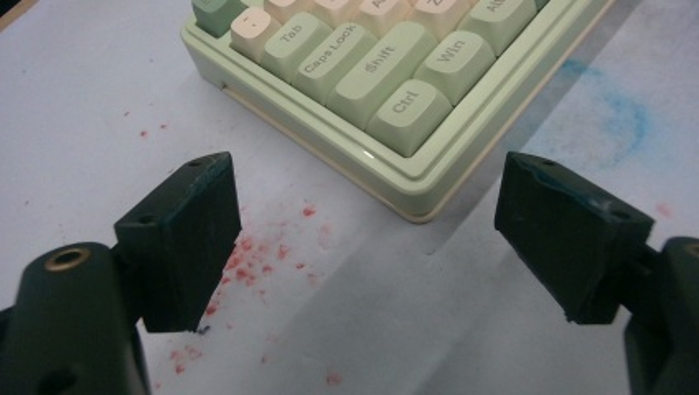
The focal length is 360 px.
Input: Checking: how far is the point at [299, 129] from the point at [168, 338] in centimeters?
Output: 9.0 centimeters
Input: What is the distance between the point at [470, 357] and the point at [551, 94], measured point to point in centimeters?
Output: 9.6 centimeters
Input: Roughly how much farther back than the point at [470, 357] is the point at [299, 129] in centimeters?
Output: 3.5 centimeters
